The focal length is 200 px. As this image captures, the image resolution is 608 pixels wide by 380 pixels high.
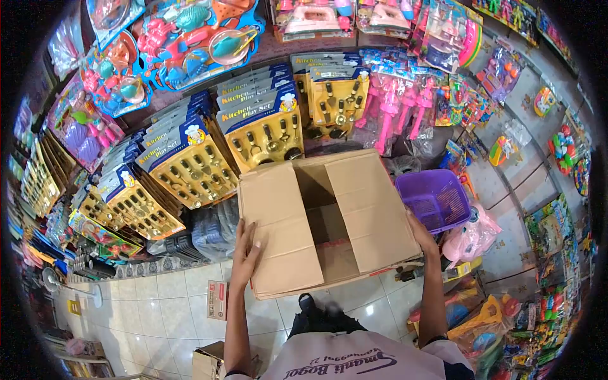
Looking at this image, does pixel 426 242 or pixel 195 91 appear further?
pixel 195 91

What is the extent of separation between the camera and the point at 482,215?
683mm

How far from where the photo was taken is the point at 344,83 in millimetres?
614

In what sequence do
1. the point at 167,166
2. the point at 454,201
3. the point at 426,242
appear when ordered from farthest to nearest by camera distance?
the point at 454,201
the point at 167,166
the point at 426,242

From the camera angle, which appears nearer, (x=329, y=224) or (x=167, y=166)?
(x=167, y=166)

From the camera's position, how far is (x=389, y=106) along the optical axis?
668mm

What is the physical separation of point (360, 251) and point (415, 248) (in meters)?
0.15

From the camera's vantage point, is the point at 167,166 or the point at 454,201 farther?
the point at 454,201

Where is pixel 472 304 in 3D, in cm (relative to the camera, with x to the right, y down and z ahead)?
(110.0, 71.9, 77.1)

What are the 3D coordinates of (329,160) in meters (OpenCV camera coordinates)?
(0.071, -0.107, 0.587)

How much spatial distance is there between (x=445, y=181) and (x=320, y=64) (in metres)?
0.81

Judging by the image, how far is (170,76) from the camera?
0.29 metres

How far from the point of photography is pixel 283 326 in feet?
3.86

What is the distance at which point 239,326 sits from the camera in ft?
1.15

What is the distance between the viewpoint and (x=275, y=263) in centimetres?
43.5

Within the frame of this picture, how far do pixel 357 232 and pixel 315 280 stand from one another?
0.16 m

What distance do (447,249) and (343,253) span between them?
33.40 inches

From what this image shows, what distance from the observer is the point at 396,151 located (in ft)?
4.66

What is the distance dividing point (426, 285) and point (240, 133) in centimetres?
73.4

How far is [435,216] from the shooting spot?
0.88 metres

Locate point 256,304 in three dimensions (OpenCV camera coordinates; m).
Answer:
(-0.416, 0.914, 1.418)

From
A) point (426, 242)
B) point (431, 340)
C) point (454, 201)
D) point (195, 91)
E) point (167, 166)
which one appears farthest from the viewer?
point (454, 201)

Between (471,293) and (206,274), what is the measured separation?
7.269ft
